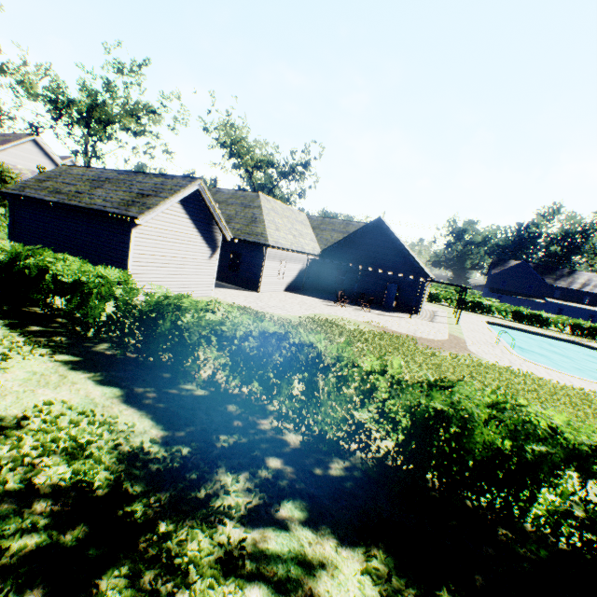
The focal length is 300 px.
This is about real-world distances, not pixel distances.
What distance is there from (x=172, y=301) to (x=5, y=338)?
3.82 m

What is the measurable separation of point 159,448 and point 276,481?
6.01ft

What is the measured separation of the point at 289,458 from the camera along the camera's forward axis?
4.96 metres

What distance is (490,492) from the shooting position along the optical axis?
13.0 feet

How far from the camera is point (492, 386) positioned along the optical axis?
1064cm

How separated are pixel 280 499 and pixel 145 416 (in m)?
2.73

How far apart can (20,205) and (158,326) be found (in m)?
15.6

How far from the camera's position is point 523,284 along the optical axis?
67.4m

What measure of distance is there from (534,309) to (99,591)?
84.2 m

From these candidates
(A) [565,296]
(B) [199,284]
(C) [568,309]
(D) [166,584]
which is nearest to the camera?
(D) [166,584]

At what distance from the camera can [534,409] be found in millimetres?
4328

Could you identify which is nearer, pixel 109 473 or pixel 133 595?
pixel 133 595

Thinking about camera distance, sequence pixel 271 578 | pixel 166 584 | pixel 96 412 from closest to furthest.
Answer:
pixel 166 584
pixel 271 578
pixel 96 412

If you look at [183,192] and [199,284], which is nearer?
[183,192]

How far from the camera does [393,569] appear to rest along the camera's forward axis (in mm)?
3430

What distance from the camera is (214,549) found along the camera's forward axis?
317 cm

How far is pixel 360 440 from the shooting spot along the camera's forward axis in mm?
4695

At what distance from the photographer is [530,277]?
2628 inches

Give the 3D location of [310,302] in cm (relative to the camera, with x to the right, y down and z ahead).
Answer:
(84, 30, 2144)

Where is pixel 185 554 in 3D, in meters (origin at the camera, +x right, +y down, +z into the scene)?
(-1.16, 2.61, 3.04)

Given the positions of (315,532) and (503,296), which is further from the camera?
(503,296)

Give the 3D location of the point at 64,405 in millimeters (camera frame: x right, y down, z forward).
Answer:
(-3859, 1764, 4930)

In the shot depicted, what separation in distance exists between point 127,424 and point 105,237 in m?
10.6
